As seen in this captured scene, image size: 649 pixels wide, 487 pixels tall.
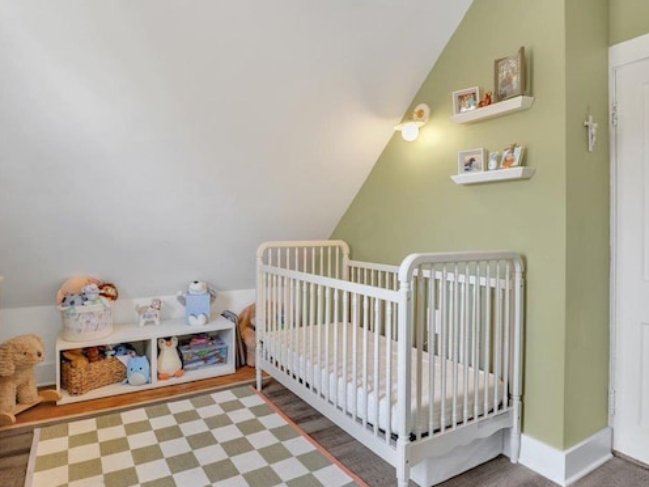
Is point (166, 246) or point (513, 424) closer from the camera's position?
point (513, 424)

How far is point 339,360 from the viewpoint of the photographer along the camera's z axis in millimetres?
2116

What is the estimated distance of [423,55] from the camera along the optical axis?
243 centimetres

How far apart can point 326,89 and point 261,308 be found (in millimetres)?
1445

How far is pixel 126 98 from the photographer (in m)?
1.99

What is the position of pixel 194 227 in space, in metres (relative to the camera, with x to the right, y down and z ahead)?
(-0.93, -0.11, 2.88)

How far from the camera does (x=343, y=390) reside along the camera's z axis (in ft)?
6.33

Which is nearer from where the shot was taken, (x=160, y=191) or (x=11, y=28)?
(x=11, y=28)

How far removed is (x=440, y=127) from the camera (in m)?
2.48

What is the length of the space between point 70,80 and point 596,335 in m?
2.73

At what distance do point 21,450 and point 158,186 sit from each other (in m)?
1.58

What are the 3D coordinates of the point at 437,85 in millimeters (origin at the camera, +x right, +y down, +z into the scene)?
(657, -923, 2498)

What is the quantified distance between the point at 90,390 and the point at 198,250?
120cm

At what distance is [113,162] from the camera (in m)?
2.24

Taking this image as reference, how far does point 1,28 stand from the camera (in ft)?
5.28

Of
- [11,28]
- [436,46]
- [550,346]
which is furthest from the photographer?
[436,46]

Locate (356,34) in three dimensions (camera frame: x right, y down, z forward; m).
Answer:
(0.16, -1.07, 2.17)

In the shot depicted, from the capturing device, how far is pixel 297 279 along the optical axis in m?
2.39

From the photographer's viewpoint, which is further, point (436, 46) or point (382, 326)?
point (382, 326)

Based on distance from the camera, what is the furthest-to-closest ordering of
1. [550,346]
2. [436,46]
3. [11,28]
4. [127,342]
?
1. [127,342]
2. [436,46]
3. [550,346]
4. [11,28]

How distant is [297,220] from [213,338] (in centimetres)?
117

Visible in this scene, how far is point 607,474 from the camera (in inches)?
76.6

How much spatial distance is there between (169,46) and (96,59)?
0.33 m
